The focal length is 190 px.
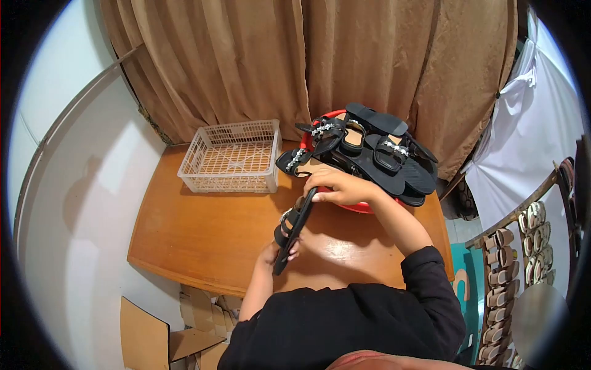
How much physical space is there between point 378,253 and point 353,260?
0.326 feet

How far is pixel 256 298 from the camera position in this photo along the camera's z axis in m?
0.389

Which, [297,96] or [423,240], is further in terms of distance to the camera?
[297,96]

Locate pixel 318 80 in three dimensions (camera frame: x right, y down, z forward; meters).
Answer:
(0.069, -0.394, 0.652)

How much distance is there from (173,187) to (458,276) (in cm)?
155.2

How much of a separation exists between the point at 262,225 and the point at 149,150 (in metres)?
0.877

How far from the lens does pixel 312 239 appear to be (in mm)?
675

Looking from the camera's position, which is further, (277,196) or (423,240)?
(277,196)

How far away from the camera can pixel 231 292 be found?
0.579 meters

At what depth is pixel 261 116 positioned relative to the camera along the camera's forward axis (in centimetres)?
82.8

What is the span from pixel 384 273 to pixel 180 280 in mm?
801

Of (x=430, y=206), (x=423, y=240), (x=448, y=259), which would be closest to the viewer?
(x=423, y=240)

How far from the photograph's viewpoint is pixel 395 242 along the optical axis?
0.347 metres

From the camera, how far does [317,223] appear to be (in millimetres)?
712

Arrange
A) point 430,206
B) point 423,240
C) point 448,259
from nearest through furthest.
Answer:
point 423,240 → point 448,259 → point 430,206

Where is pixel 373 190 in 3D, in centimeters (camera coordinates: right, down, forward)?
(13.6, 1.4, 33.6)

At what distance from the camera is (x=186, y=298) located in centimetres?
104.0

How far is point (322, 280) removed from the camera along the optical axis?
1.876 ft

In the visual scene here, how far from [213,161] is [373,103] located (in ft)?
2.717

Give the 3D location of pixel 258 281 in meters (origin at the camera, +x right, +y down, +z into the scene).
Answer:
(-0.101, 0.238, 0.407)

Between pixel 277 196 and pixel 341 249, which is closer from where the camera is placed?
pixel 341 249

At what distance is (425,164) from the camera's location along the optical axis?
52.3 cm

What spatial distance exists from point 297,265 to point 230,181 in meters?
0.439
